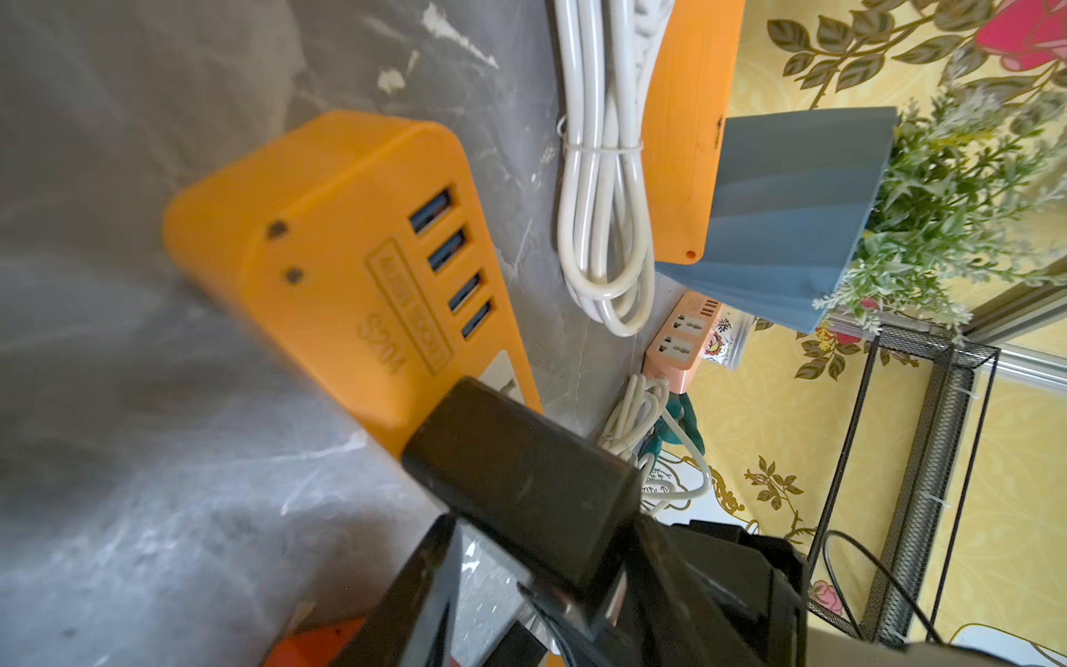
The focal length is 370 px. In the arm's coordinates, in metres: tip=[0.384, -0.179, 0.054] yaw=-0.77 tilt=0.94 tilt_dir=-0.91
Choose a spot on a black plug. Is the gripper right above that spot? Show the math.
Black plug: at (520, 479)
Where the gripper would land: (537, 534)
Gap right in the picture ≈ -0.002 m
Gap up in the picture ≈ 0.023 m
Picture right, in the arm's axes = (cos(yaw), sin(yaw)) = (cos(-0.77), sin(-0.77)) = (0.718, -0.696)
Picture up, in the arm's axes = (-sin(yaw), cos(yaw)) = (0.696, 0.718)
Move = gap right × picture right + gap up × picture up = -0.002 × (0.718, -0.696) + 0.023 × (0.696, 0.718) = (0.015, 0.018) m
New position = tip + move = (0.384, -0.179) + (0.015, 0.018) = (0.399, -0.161) m
Distance to move = √(0.015² + 0.018²) = 0.023 m
Lined up (within 0.02 m)? 0.023 ≥ 0.02, so no
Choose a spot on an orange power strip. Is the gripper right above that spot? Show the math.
Orange power strip: at (323, 260)
Where the gripper would land: (537, 534)
Gap right in the picture ≈ -0.017 m
Gap up in the picture ≈ 0.069 m
Picture right, in the arm's axes = (cos(yaw), sin(yaw)) = (cos(-0.77), sin(-0.77)) = (0.718, -0.696)
Picture up, in the arm's axes = (-sin(yaw), cos(yaw)) = (0.696, 0.718)
Move = gap right × picture right + gap up × picture up = -0.017 × (0.718, -0.696) + 0.069 × (0.696, 0.718) = (0.036, 0.061) m
New position = tip + move = (0.384, -0.179) + (0.036, 0.061) = (0.420, -0.118) m
Distance to move = √(0.036² + 0.061²) = 0.071 m
Lined up (within 0.02 m)? 0.071 ≥ 0.02, so no
